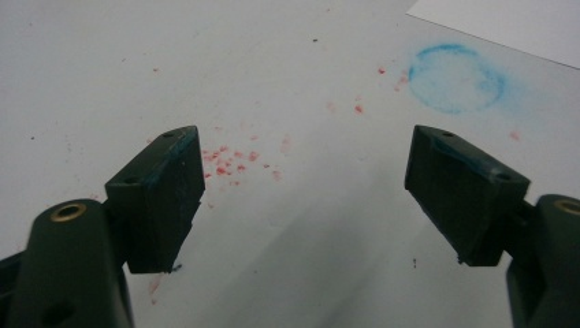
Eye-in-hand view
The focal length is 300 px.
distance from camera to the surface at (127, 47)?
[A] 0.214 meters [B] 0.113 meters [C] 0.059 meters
[A]
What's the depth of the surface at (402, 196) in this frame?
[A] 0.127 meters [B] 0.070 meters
[A]
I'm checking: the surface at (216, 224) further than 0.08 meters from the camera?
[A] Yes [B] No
[A]
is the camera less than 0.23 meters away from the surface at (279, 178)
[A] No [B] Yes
[B]
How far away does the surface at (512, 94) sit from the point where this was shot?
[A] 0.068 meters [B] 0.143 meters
[B]
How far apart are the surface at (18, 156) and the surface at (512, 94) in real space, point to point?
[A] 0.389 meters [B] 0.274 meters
[B]
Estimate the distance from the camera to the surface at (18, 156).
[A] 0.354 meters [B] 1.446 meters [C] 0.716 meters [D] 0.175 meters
[D]
